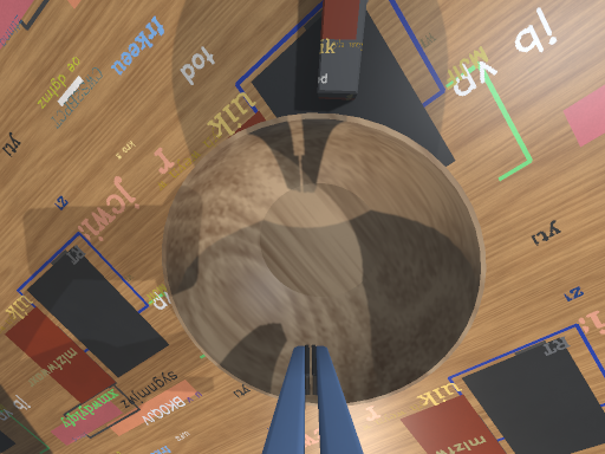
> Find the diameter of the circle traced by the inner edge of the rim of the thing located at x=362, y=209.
about 0.111 meters
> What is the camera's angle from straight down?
about 18°
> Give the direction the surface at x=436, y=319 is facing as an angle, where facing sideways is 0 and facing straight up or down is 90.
about 12°
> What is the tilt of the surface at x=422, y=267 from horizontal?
about 53°
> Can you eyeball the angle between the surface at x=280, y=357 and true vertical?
about 18°
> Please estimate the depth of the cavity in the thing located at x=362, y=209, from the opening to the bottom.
about 0.043 meters
